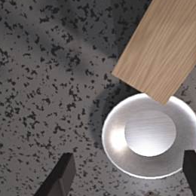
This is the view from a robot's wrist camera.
20 centimetres — is the plate at (150, 136) closer than that to the camera? Reply YES or NO.

NO.

I'd like the distance from the camera to the surface at (16, 10).

24 centimetres, roughly.

Depth-wise, which is further back, the surface at (54, 143) or the surface at (159, 16)?

The surface at (54, 143) is farther.

